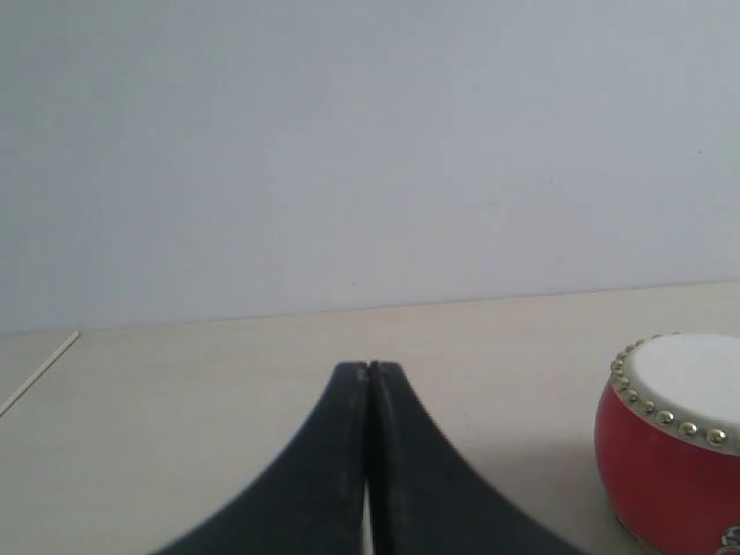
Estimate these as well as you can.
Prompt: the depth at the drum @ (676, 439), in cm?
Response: The drum @ (676, 439) sits about 31 cm away.

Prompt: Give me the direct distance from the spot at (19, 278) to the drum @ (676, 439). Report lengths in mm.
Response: Around 695 mm.

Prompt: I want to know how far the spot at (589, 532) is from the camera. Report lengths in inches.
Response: Approximately 15 in.

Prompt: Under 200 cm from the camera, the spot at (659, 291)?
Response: Yes.

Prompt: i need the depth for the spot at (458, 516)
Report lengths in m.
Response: 0.07 m from the camera.

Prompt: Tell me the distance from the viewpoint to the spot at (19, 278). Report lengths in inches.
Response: 27 in.

